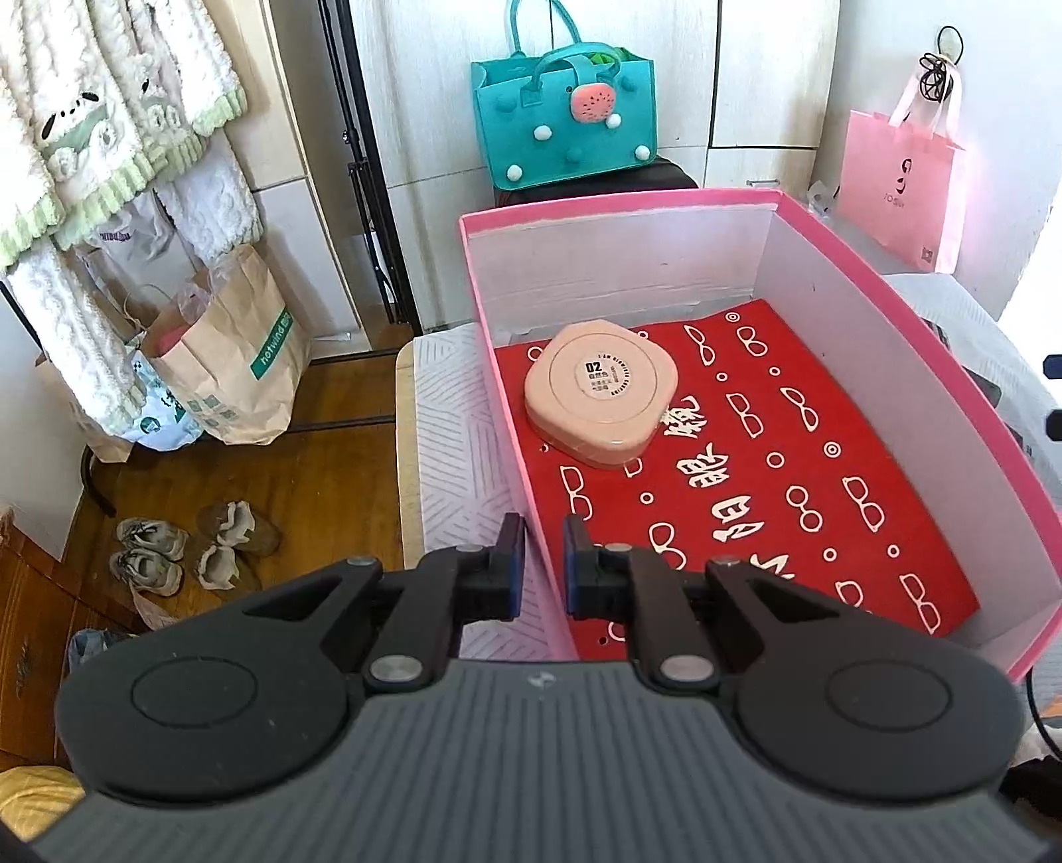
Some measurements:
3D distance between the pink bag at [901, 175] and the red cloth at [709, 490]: 94.3 cm
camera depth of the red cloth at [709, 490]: 23.8 cm
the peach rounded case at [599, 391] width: 7.3 cm
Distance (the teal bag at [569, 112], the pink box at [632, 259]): 55.1 cm
